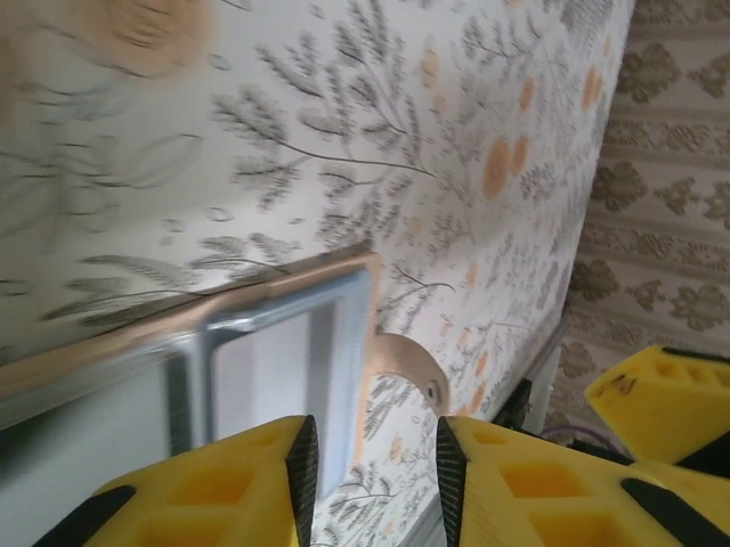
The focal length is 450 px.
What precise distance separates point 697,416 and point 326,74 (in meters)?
0.19

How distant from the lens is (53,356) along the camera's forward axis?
9.1cm

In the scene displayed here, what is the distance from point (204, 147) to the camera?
108 millimetres

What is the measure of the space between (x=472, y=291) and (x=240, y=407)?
198 mm

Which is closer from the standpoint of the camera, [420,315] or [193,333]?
[193,333]

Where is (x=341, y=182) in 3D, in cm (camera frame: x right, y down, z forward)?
(-0.9, -3.2, 15.4)

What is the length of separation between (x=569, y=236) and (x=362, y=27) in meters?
0.45

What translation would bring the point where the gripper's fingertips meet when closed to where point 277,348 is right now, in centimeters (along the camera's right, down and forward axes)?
(-2.9, -1.2, 4.1)

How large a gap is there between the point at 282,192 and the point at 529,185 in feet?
0.84

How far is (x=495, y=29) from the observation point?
22.0cm

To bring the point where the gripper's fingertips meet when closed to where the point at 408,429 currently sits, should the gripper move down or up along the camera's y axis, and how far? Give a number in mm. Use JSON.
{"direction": "down", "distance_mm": 59}

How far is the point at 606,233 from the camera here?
0.62 meters

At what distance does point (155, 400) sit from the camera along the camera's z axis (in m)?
0.10

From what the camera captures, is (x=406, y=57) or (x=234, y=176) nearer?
(x=234, y=176)

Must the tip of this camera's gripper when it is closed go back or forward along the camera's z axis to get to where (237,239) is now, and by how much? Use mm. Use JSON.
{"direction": "forward", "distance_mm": 30}

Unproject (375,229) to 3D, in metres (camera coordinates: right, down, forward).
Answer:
(0.003, -0.018, 0.180)

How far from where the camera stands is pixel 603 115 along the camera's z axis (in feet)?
1.64

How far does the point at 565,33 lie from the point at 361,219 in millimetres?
251

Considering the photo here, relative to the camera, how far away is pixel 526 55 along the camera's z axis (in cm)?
26.2

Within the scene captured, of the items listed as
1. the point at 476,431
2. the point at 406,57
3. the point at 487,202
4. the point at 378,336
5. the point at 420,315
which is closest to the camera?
the point at 476,431

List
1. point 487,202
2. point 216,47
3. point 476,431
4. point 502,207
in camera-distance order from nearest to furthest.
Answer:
point 476,431, point 216,47, point 487,202, point 502,207

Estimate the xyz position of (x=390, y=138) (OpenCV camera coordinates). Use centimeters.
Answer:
(0.8, -5.2, 17.1)

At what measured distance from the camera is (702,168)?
536 millimetres

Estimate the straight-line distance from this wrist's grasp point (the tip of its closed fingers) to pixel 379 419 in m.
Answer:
0.14

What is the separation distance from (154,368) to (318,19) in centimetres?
10.4

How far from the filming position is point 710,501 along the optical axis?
0.13m

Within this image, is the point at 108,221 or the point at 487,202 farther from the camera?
the point at 487,202
